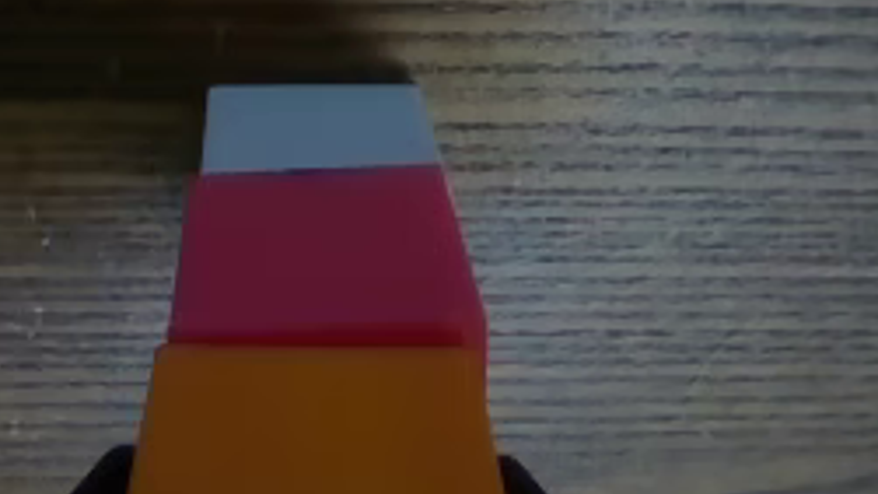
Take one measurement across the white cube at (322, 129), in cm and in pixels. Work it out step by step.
Real size: about 2.5 cm
Opposite edges: (204, 129), (432, 129)
Size in the image = 432 - 204 = 228 px
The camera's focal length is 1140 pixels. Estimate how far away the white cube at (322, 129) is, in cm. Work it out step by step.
Distance from the camera = focal length * real size / size in the image = 1140 * 2.5 / 228 = 12.5 cm
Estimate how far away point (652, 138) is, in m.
0.14
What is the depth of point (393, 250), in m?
0.10
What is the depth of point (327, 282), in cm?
9.7
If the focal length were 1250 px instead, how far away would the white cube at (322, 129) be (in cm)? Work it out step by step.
Distance from the camera = focal length * real size / size in the image = 1250 * 2.5 / 228 = 13.7 cm
